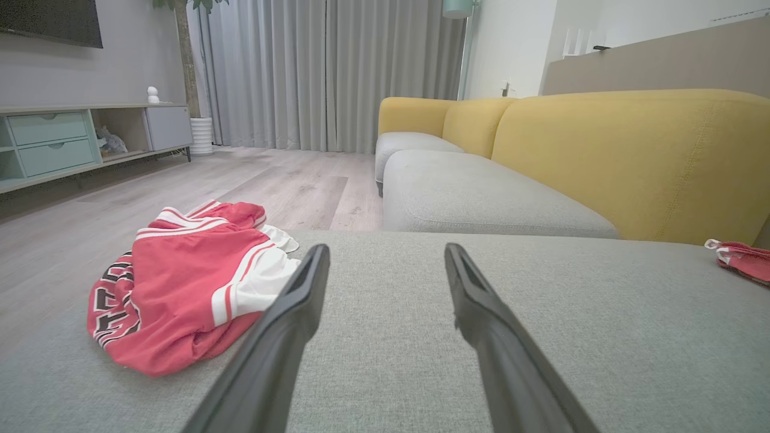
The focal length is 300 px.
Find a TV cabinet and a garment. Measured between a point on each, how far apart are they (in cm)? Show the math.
TV cabinet: at (73, 138), depth ≈ 151.8 cm
Garment: at (180, 282), depth ≈ 26.5 cm
Offset in the image plane ≈ 161.5 cm
Depth offset = 151.8 - 26.5 = 125.3 cm
Total distance = sqrt(offset in the image plane^2 + depth offset^2) = sqrt(161.5^2 + 125.3^2) = 204.4 cm
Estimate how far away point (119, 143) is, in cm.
200.7
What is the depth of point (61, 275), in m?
0.92
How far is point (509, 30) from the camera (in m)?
2.17
